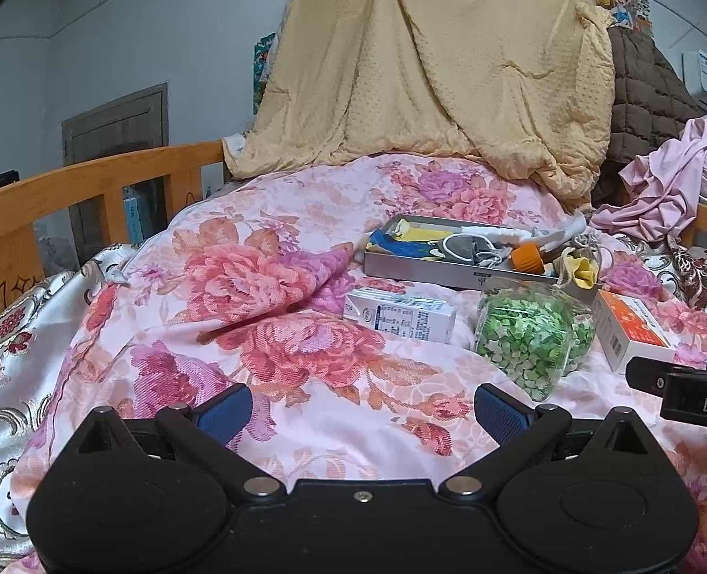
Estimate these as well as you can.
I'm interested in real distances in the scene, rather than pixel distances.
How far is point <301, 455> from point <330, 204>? 54.9 centimeters
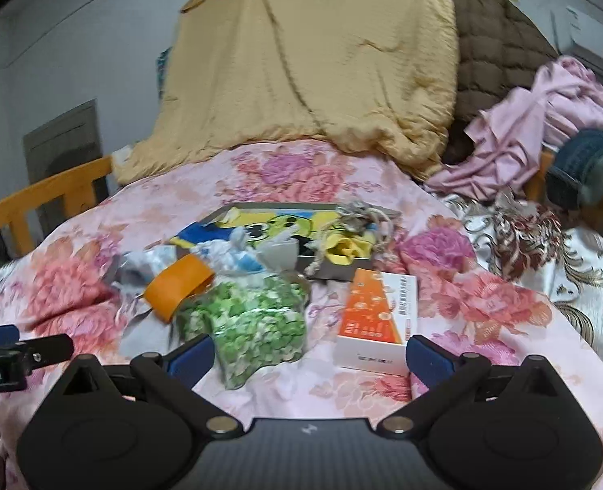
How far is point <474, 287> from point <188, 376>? 36.3 centimeters
